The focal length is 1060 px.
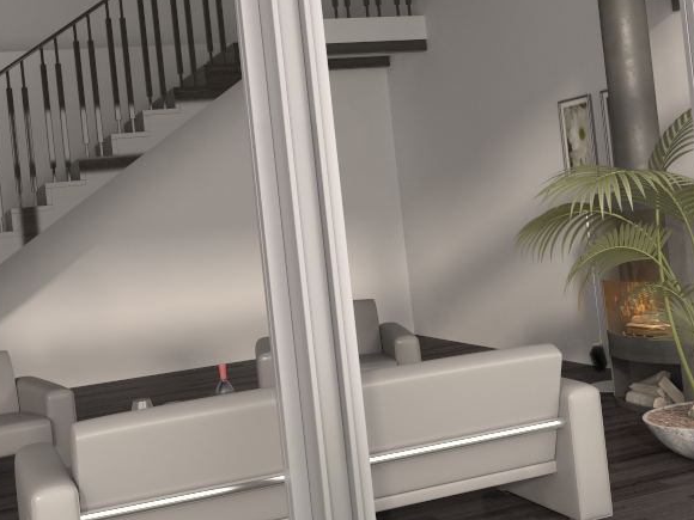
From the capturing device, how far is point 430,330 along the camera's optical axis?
10274 mm

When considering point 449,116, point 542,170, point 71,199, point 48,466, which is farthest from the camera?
point 449,116

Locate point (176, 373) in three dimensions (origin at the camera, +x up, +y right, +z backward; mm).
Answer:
(-1018, -1534, -9662)

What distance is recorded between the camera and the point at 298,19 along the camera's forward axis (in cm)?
314

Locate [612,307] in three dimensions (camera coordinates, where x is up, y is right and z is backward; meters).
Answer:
(-0.29, 1.60, -6.41)

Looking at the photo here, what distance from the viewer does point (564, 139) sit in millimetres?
7622

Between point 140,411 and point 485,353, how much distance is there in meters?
1.28

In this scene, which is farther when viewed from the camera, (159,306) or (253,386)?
(159,306)

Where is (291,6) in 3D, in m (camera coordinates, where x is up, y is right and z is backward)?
(0.76, -0.17, -3.13)

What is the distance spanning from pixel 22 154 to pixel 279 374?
678 centimetres

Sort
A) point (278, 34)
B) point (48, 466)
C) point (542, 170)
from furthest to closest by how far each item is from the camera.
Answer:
point (542, 170) → point (48, 466) → point (278, 34)

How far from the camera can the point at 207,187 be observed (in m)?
9.90

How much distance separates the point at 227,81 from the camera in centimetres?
895

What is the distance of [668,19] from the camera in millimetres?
6397

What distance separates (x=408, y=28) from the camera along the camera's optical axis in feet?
31.2

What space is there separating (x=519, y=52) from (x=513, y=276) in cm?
182

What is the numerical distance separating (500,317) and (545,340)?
70cm

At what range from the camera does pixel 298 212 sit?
309 centimetres

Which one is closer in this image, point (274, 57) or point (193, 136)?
point (274, 57)

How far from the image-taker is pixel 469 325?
947cm

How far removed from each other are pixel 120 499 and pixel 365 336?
11.1 ft

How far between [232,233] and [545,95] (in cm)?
349

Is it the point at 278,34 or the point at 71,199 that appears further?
the point at 71,199
